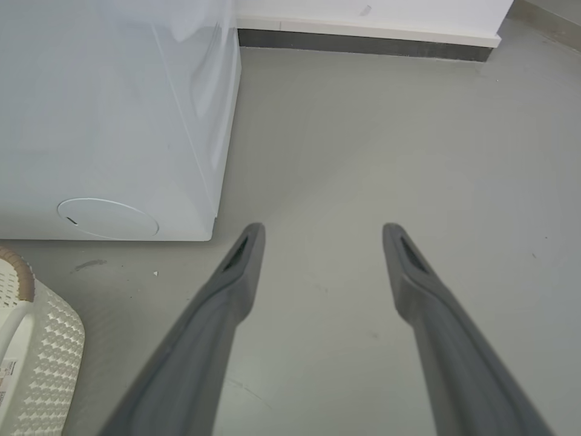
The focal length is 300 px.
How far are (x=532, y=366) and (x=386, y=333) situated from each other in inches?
8.01

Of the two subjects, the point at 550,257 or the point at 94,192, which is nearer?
the point at 94,192

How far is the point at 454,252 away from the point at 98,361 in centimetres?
53.1

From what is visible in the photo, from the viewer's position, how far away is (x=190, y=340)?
0.069 metres

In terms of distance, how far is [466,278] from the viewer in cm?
44.3

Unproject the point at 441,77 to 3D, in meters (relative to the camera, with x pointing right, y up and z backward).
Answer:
(0.391, 0.365, -0.736)

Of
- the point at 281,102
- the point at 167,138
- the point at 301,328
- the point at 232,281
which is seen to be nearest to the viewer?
the point at 232,281

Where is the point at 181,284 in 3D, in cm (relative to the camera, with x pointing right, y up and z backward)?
(-15.8, -9.6, -45.1)

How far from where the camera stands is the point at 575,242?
1.560 ft

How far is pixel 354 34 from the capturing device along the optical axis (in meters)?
0.738

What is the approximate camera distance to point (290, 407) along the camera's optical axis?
0.363m

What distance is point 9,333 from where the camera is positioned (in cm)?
25.5

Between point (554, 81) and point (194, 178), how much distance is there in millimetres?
977

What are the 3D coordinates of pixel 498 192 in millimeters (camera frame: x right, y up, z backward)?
(398, 48, -534)

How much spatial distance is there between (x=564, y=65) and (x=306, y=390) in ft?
3.676

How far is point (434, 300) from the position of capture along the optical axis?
73 mm

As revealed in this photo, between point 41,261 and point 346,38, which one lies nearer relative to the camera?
point 41,261

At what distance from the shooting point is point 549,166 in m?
0.572

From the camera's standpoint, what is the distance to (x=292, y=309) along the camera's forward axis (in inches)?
16.83

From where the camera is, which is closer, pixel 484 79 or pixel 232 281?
pixel 232 281

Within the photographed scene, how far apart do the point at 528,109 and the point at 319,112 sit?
52.4 cm

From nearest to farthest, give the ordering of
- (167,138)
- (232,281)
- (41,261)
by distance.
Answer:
(232,281) < (167,138) < (41,261)

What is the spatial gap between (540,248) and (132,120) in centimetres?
61.2
